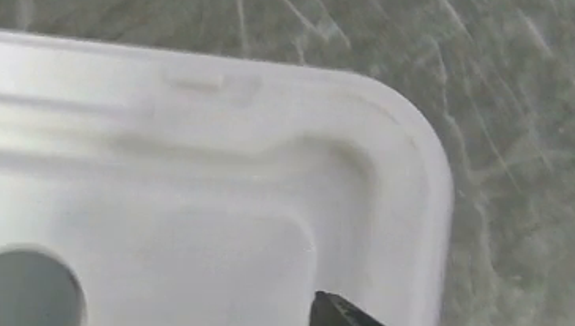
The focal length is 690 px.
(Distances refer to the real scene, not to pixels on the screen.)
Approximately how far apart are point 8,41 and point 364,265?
0.11 m

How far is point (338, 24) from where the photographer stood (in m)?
0.35

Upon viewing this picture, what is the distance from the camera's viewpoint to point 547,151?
34.9cm

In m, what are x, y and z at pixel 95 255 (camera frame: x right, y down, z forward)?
(-0.049, 0.024, 0.170)

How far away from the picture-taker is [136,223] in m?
0.17

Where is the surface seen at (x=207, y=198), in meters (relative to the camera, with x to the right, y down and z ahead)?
(-0.021, 0.009, 0.175)

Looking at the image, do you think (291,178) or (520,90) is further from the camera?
(520,90)

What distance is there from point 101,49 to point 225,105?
0.04 metres

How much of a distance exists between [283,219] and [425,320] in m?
0.04

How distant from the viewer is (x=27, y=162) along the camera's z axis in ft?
0.57

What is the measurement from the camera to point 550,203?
1.130ft

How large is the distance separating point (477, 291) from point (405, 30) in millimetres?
130

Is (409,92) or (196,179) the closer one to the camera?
(196,179)

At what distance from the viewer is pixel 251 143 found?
18.0 cm

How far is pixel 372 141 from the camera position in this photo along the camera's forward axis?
0.18 metres

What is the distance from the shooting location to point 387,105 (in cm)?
18.9

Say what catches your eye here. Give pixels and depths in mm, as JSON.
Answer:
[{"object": "lid", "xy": [191, 228], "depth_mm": 173}]
